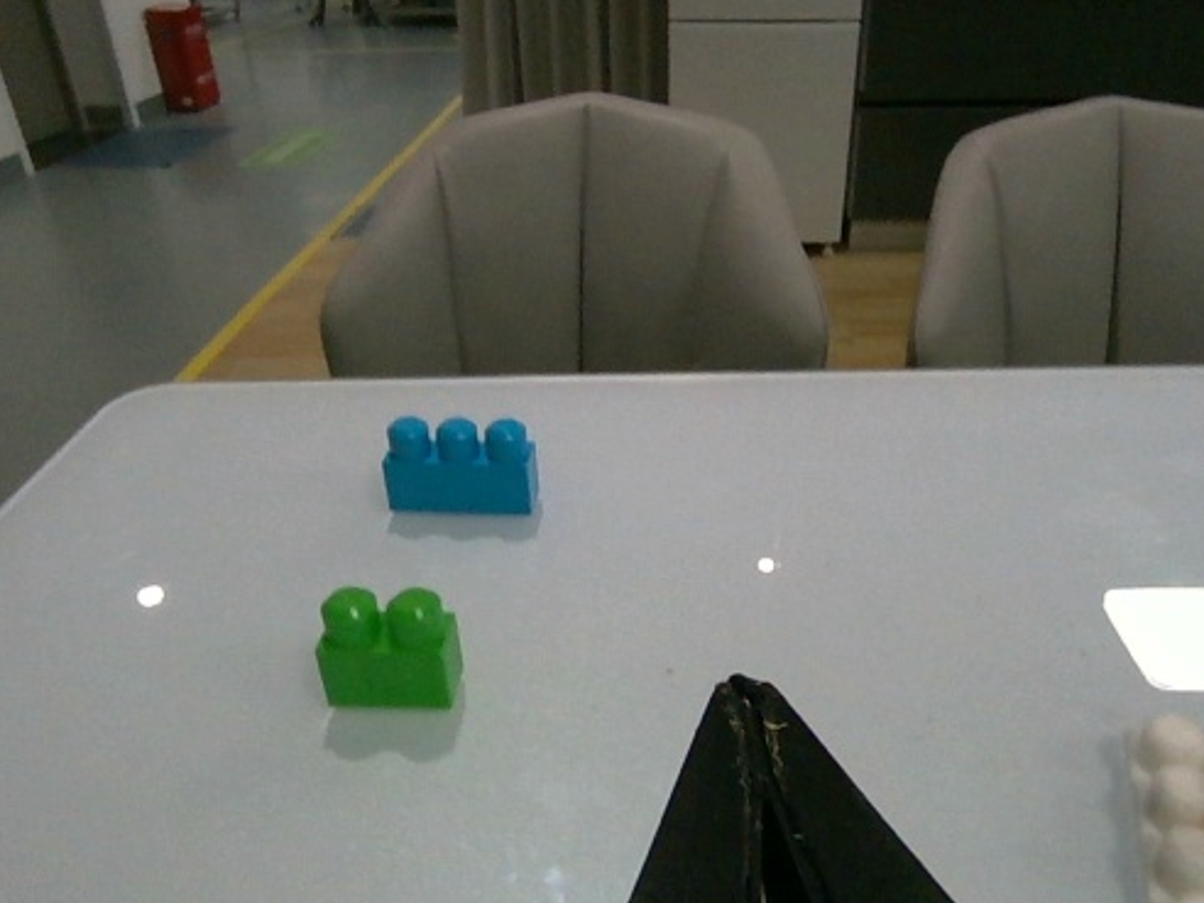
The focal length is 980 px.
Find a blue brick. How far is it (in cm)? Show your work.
Location: (449, 473)
Edges: (382, 464), (534, 467)
Span in the image = √((534 - 382)² + (467 - 464)²) = 152 px
Real span ≈ 10.1 cm
Distance = focal length · real span / span in the image = 980 · 10.1 / 152 = 65.1 cm
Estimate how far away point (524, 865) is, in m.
0.42
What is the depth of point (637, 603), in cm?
57.4
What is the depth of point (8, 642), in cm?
55.6
